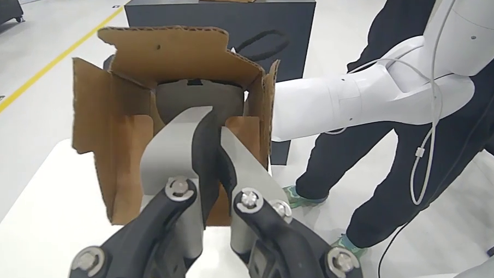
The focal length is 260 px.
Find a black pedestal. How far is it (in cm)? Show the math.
Location: (286, 7)
Opposite edges: (127, 3), (309, 36)
Apparent size = √((309 − 127)² + (36 − 3)²) = 185 px
True size ≈ 71.6 cm
Depth = focal length × true size ÷ apparent size = 260 × 71.6 ÷ 185 = 100.6 cm
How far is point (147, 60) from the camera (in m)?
0.14
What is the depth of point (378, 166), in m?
1.49
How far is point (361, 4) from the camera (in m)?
3.78
